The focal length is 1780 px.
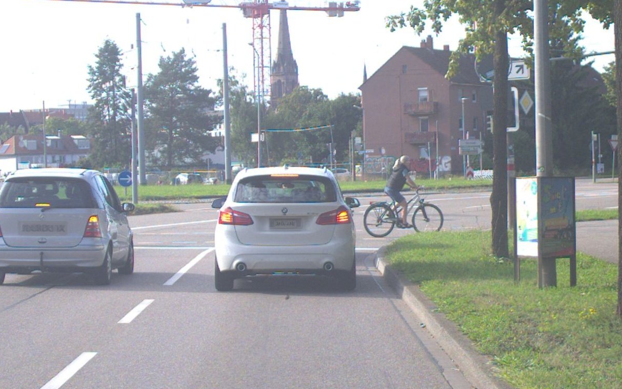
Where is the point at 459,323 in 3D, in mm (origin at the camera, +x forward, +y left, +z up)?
(16533, -1374, -1186)

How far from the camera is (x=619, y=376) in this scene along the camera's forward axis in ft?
39.5

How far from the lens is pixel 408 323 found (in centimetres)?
1810

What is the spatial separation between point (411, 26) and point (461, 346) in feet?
30.3

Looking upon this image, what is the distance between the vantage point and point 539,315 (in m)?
16.2

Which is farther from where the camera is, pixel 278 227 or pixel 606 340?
pixel 278 227

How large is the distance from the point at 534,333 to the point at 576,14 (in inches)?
338

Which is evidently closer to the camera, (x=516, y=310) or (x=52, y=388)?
(x=52, y=388)

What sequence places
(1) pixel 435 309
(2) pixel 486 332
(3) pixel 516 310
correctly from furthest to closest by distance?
(1) pixel 435 309
(3) pixel 516 310
(2) pixel 486 332

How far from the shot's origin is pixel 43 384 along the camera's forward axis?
12986mm

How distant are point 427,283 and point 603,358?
8608 mm

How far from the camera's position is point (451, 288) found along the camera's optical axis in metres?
20.2

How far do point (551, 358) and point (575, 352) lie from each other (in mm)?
340

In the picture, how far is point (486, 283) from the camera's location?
68.8 ft

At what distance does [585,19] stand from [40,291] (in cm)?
776

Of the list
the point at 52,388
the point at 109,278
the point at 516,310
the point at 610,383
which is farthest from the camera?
the point at 109,278

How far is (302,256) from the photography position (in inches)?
860

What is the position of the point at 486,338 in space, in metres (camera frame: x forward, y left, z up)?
(14.59, -1.43, -1.17)

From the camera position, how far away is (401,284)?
24.2 meters

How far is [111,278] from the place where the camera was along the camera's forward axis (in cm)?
2342

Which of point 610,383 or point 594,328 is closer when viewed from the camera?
point 610,383

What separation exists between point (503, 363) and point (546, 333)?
146 centimetres

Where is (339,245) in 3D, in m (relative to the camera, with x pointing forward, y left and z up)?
(21.95, -0.35, -0.63)
